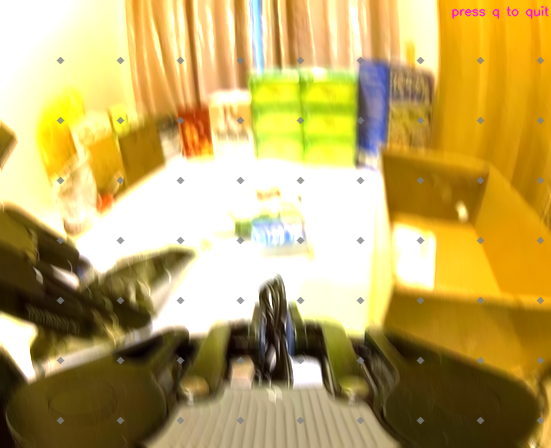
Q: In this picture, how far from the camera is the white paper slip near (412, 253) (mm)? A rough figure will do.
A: 342
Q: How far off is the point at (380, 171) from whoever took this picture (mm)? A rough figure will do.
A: 320
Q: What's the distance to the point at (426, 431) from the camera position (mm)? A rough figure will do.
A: 36
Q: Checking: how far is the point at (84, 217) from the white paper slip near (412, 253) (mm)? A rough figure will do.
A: 1228
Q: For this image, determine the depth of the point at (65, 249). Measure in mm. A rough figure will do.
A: 184
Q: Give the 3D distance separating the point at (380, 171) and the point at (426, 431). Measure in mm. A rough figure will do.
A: 319
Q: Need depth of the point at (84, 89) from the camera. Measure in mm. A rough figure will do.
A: 1356
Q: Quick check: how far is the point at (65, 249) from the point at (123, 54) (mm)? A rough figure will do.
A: 2100
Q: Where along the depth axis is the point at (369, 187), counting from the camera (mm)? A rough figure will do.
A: 579
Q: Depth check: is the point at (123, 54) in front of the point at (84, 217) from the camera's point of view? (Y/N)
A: N.
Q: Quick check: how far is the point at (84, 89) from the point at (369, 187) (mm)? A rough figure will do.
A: 1886
